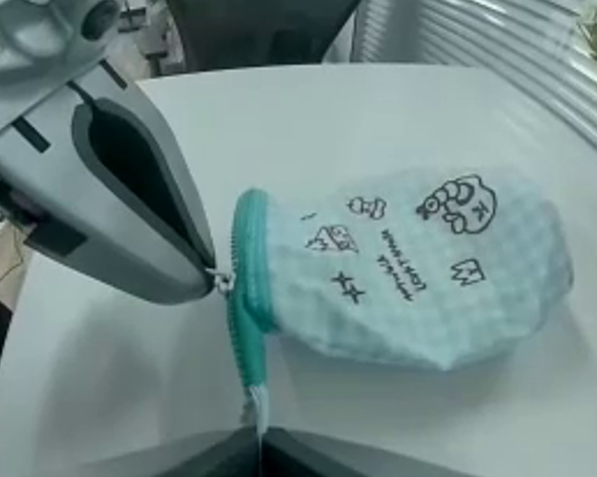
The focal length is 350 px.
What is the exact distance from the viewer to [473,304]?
0.164 meters

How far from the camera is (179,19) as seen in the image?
0.697m

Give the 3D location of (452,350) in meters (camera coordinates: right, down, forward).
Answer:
(0.072, 0.051, 0.153)

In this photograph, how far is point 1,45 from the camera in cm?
7.7

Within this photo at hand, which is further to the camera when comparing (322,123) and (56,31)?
(322,123)

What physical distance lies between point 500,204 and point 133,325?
0.731 ft

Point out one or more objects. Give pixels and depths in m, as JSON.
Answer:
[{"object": "checked pouch", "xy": [413, 274], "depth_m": 0.177}]

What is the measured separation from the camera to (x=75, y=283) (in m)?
0.212

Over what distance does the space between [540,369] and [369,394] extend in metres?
0.113

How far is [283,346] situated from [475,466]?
0.396ft

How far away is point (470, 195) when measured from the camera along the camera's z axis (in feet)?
0.618

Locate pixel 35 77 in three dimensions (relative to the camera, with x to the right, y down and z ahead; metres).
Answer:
(-0.087, -0.056, 0.095)

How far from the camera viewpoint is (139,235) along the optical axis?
12.6 centimetres

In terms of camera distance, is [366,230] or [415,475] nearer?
[415,475]

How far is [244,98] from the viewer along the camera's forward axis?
16.10 inches

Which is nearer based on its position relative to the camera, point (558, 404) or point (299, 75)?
point (558, 404)

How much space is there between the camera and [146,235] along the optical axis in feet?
0.423

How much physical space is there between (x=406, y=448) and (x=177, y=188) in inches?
6.62
